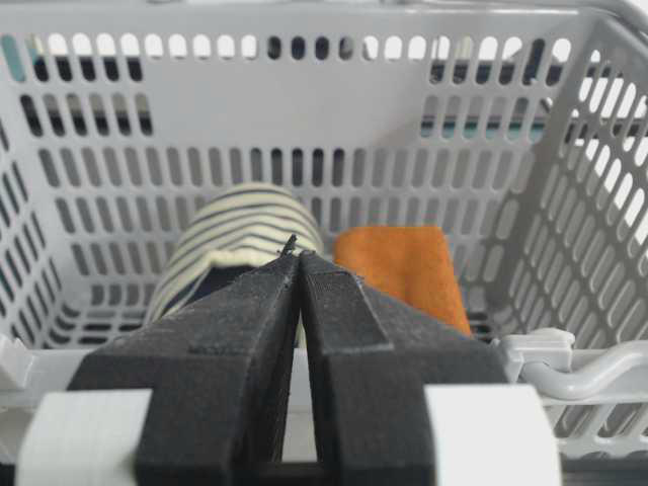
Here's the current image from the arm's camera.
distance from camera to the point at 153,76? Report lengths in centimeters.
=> The point at 153,76 appears at a camera distance of 37.9 centimeters.
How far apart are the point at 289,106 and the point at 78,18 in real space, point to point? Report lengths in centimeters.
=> The distance separating the point at 289,106 and the point at 78,18 is roughly 12.9 centimeters.
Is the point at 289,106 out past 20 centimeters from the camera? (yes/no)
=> Yes.
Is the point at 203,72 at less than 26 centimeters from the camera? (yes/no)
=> No.
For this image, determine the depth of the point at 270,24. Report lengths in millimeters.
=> From the viewpoint of this photo, the point at 270,24 is 356 millimeters away.
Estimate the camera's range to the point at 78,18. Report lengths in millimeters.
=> In this image, the depth of the point at 78,18 is roughly 349 millimeters.
